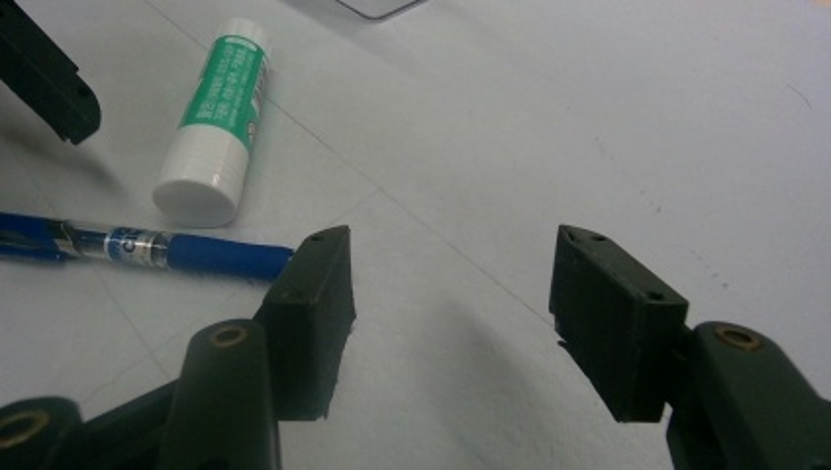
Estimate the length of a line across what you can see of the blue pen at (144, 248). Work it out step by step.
True span ≈ 1.1 cm
Edge pixels: (143, 266), (147, 231)
Span in pixels = √((147 - 143)² + (266 - 231)²) = 35 px
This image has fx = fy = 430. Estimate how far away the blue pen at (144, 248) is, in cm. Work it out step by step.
Distance = focal length × true span / span in pixels = 430 × 1.1 / 35 = 13.5 cm
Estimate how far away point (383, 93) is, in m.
0.198
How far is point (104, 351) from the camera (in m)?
0.126
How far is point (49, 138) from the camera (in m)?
0.175
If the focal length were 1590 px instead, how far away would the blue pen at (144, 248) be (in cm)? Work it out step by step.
Distance = focal length × true span / span in pixels = 1590 × 1.1 / 35 = 50.0 cm
